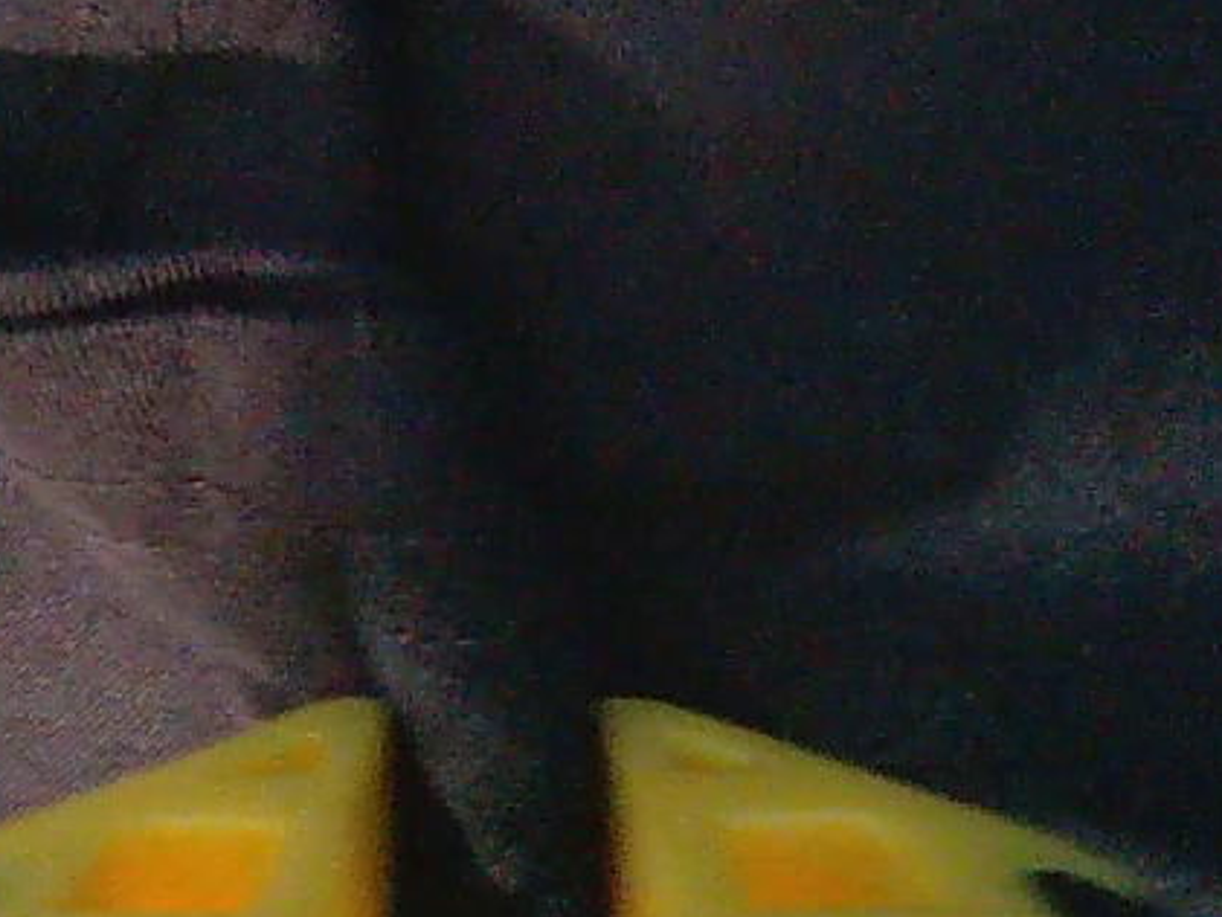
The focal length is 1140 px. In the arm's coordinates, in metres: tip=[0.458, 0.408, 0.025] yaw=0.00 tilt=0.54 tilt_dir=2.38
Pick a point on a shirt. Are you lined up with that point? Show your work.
Shirt: at (500, 581)
Spot straight below the gripper: (491, 752)
Gap right in the picture ≈ 0.002 m
Gap up in the picture ≈ 0.016 m
Picture right, in the arm's axes = (cos(yaw), sin(yaw)) = (cos(0.00), sin(0.00)) = (1.000, 0.000)
Picture up, in the arm's axes = (-sin(yaw), cos(yaw)) = (0.000, 1.000)
Move = gap right · picture right + gap up · picture up = 0.002 · (1.000, 0.000) + 0.016 · (0.000, 1.000) = (0.002, 0.016) m
Target = tip + move = (0.458, 0.408) + (0.002, 0.016) = (0.460, 0.424) m
Distance to move = √(0.002² + 0.016²) = 0.016 m
Lined up (within 0.02 m)? 0.016 < 0.02, so yes
